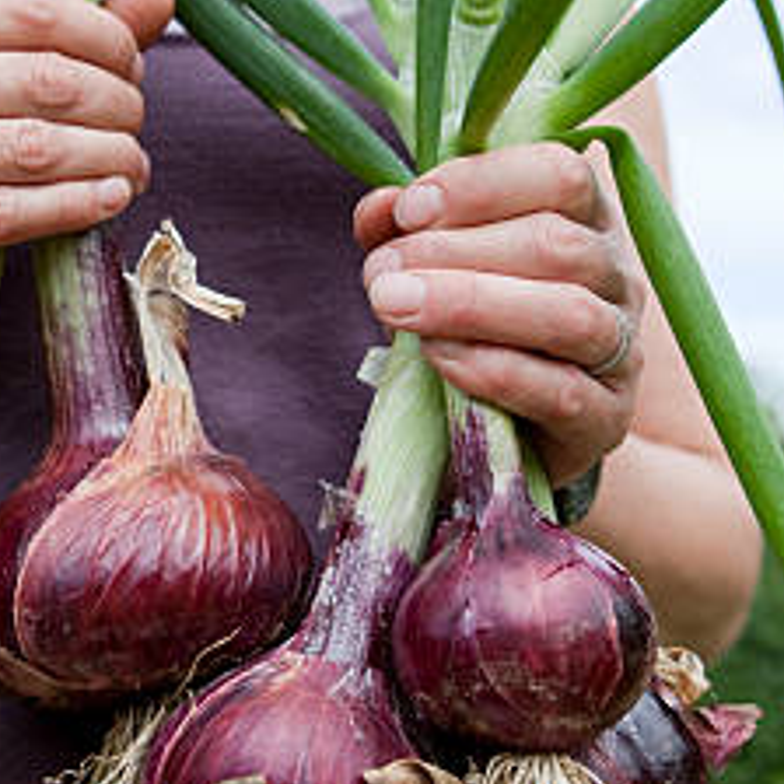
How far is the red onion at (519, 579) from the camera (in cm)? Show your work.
Opposite edges: (491, 409), (491, 754)
True span ≈ 12.9 cm
Span in the image = 754 - 409 = 345 px
Focal length ≈ 1860 px
Distance = focal length · true span / span in the image = 1860 · 12.9 / 345 = 69.5 cm
